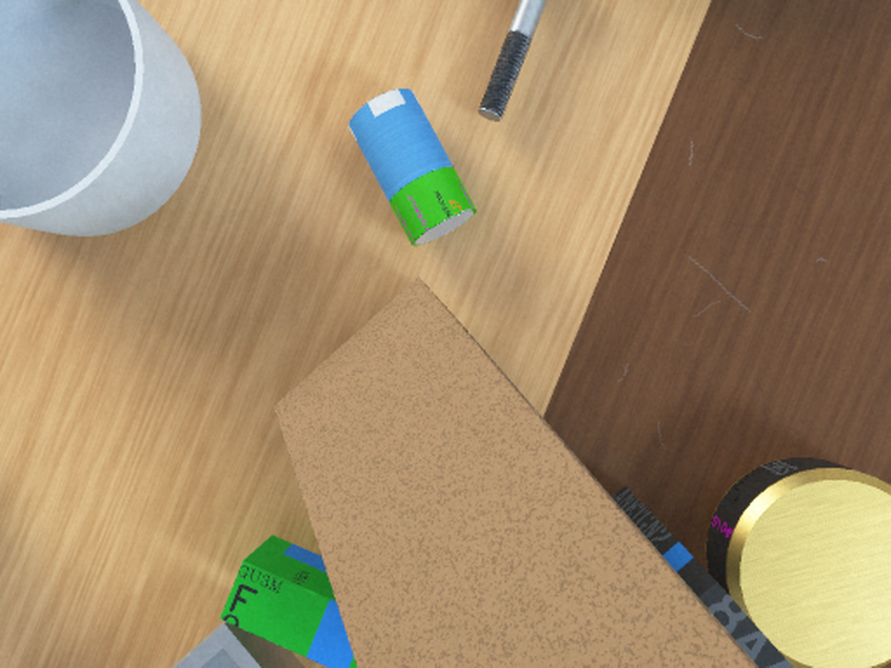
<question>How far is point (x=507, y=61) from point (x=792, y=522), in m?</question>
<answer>0.230 metres</answer>
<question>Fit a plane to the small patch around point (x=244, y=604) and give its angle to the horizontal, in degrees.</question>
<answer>0°</answer>
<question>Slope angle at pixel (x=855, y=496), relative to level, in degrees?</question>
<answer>0°</answer>
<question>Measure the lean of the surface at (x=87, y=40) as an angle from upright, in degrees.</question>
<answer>90°</answer>
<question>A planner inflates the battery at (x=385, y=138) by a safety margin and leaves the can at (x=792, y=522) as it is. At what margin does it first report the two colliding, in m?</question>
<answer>0.169 metres</answer>
